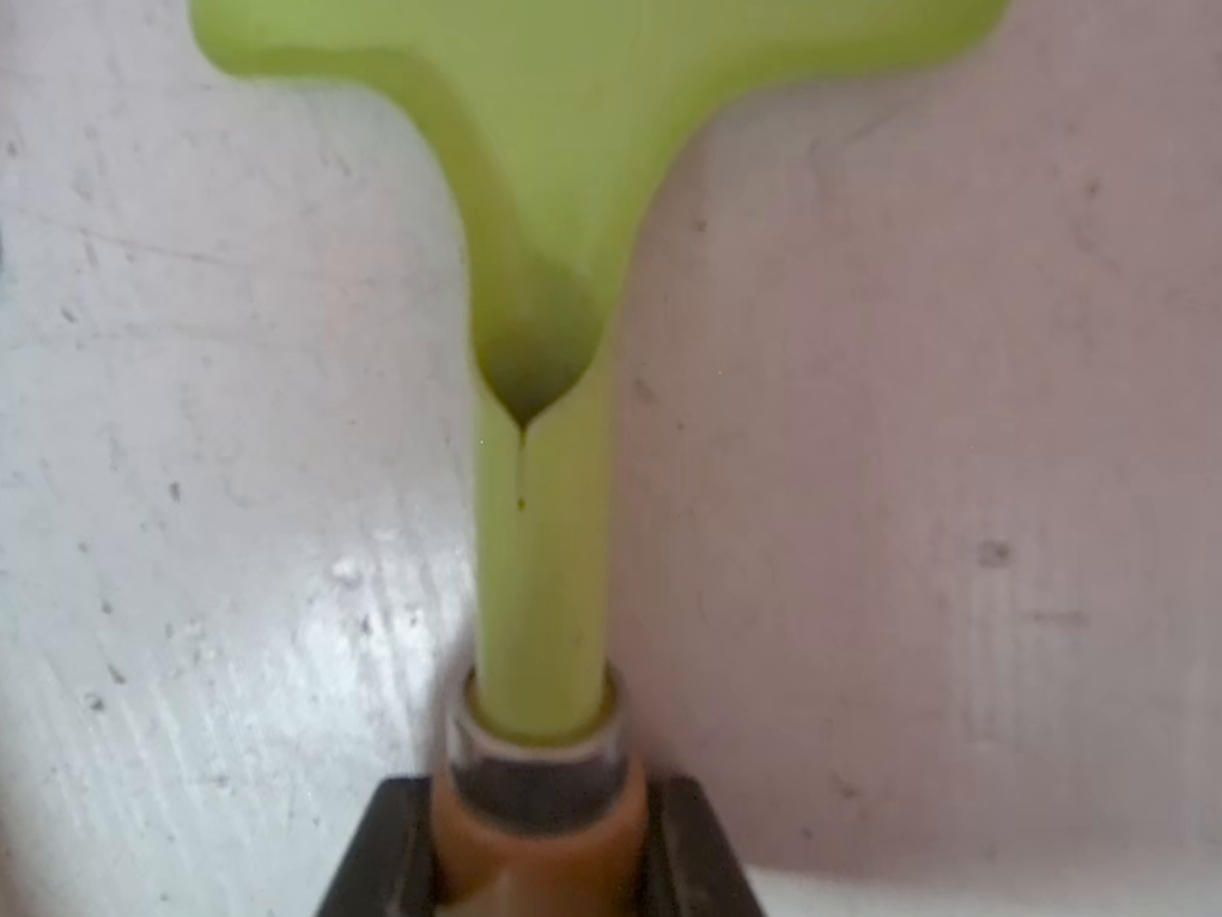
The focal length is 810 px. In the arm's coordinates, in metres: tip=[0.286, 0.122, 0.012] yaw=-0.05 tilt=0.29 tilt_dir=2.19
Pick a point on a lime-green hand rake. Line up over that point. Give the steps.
Lime-green hand rake: at (565, 1)
Spot straight below the gripper: (560, 828)
Error right in the image: about 0.001 m
Error up in the image: about 0.084 m
Image right, in the arm's axes = (cos(yaw), sin(yaw)) = (cos(-0.05), sin(-0.05)) = (0.999, -0.050)
Image up, in the arm's axes = (-sin(yaw), cos(yaw)) = (0.050, 0.999)
Move = error right * image right + error up * image up = 0.001 * (0.999, -0.050) + 0.084 * (0.050, 0.999) = (0.005, 0.084) m
New position = tip + move = (0.286, 0.122) + (0.005, 0.084) = (0.291, 0.206) m
Distance to move = sqrt(0.005^2 + 0.084^2) = 0.084 m
Already lined up (within 0.02 m)? 0.084 >= 0.02, so no
